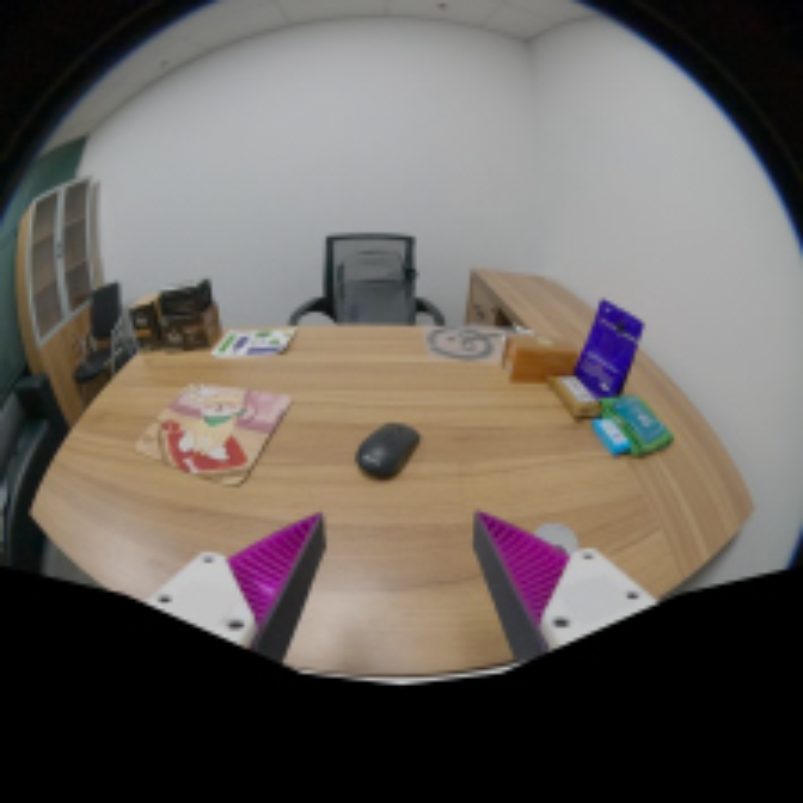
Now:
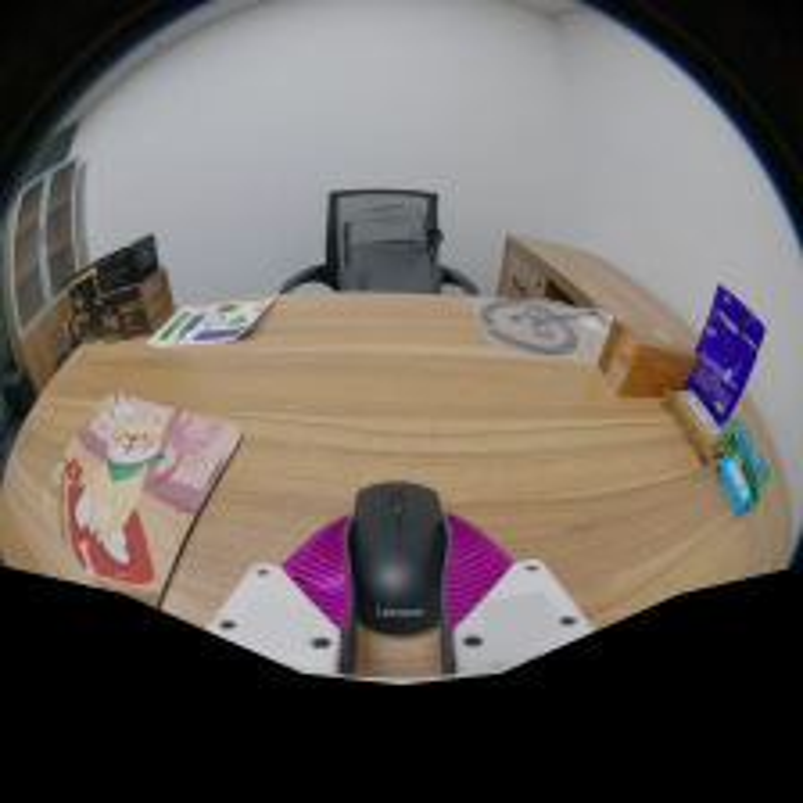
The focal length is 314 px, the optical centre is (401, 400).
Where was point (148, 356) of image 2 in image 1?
[214, 362]
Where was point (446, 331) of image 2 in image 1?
[403, 349]
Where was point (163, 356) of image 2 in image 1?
[226, 362]
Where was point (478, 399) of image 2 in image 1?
[415, 383]
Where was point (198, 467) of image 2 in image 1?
[269, 414]
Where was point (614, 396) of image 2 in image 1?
[507, 381]
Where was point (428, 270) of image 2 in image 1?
[404, 303]
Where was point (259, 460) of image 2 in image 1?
[303, 409]
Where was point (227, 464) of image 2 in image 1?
[286, 411]
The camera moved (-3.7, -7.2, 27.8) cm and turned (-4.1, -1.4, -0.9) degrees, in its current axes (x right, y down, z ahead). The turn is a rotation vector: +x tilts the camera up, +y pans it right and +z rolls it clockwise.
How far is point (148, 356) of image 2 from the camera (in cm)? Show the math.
In image 1: (214, 362)
Lens distortion: too large to triangulate
Estimated depth ≈ 34.7 cm
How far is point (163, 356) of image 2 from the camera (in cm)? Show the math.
In image 1: (226, 362)
Lens distortion: too large to triangulate
Estimated depth ≈ 34.7 cm
